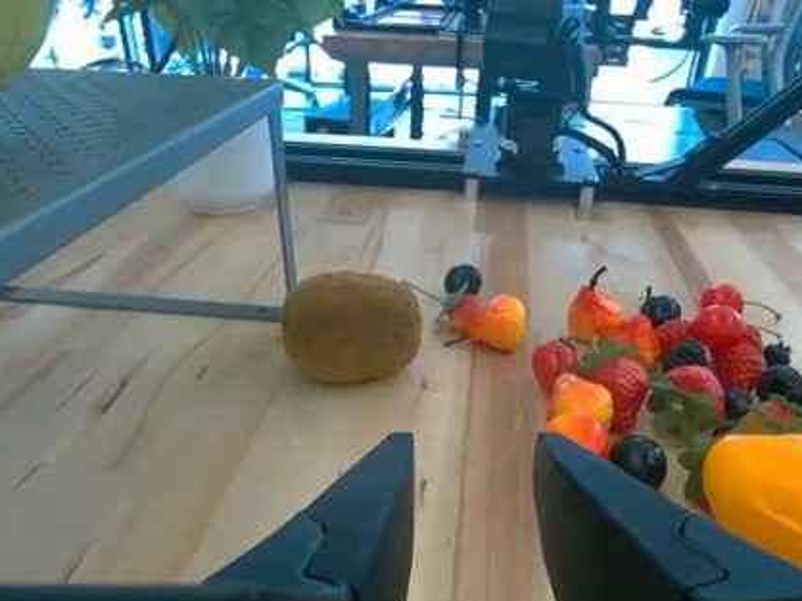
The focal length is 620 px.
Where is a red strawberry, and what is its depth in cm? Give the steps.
Pixel: (737, 361)
Edges: (730, 348), (753, 390)
Apparent size = sqrt((753 - 730)^2 + (390 - 348)^2) = 48 px
Real size: about 2.5 cm
Depth = focal length * real size / apparent size = 620 * 2.5 / 48 = 32.3 cm
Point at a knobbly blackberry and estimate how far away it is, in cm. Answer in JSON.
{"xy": [783, 383], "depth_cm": 31.2}
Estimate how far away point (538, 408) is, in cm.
31.3
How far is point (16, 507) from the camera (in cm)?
24.7
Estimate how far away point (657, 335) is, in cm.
34.4
